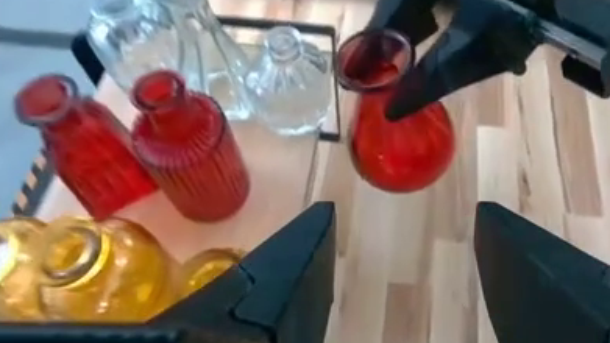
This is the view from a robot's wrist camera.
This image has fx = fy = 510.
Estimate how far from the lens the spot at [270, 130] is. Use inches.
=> 16.5 inches.
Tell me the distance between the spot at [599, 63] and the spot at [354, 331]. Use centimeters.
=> 34.5 centimeters.
